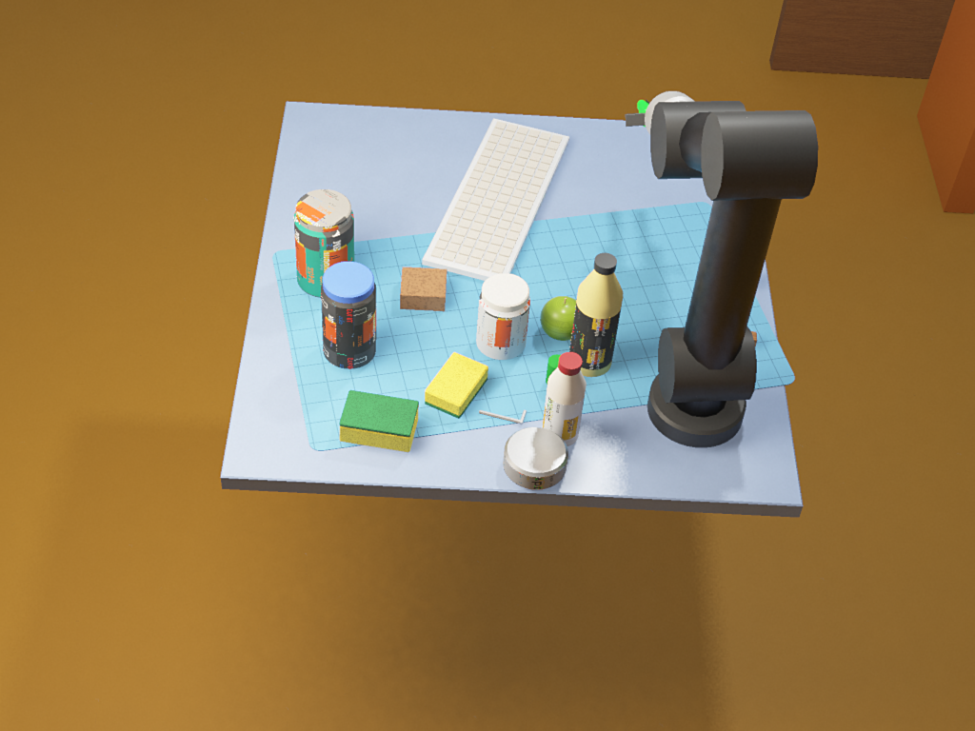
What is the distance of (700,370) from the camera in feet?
6.486

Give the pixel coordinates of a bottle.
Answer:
(597,317)

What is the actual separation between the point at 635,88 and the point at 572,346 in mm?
1845

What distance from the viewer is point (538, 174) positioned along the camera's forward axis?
7.866 ft

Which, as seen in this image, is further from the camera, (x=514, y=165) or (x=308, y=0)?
(x=308, y=0)

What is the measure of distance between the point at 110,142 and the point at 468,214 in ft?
5.036

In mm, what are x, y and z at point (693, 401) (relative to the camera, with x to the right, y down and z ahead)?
(273, 47, 2011)

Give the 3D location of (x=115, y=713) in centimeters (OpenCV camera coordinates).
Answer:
(-62.8, 58.8, 256.7)

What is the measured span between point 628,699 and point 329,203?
1.062 m

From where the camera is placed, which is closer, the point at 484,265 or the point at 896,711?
the point at 484,265

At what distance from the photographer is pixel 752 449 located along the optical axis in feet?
6.771

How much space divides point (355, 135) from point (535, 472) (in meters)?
0.764

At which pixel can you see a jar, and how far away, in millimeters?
(348,315), 2033 millimeters

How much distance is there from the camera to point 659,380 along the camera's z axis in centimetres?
206.5

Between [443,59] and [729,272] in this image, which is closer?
[729,272]

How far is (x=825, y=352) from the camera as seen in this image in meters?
3.234

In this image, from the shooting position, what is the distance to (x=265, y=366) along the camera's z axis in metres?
2.115

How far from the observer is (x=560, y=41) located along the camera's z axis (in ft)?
12.918

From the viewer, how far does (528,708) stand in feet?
8.587
